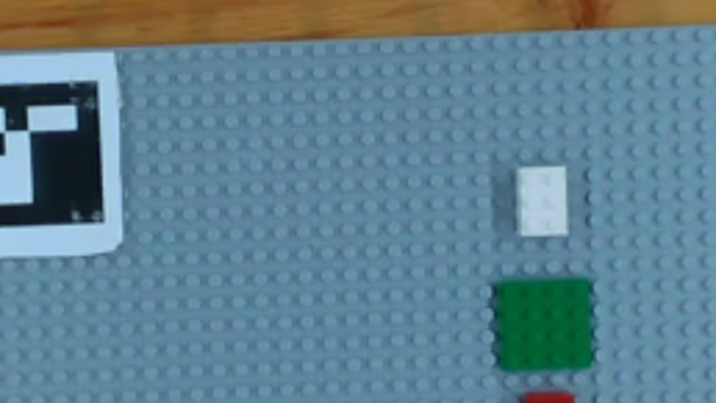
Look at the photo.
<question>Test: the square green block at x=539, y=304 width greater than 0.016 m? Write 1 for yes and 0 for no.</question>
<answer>1</answer>
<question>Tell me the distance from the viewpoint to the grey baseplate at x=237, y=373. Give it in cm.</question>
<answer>44.3 cm</answer>
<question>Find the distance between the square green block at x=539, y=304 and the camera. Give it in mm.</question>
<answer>442 mm</answer>
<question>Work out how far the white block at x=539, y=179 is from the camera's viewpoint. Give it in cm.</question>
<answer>43.5 cm</answer>
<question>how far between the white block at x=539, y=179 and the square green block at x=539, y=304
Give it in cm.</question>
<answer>4.4 cm</answer>
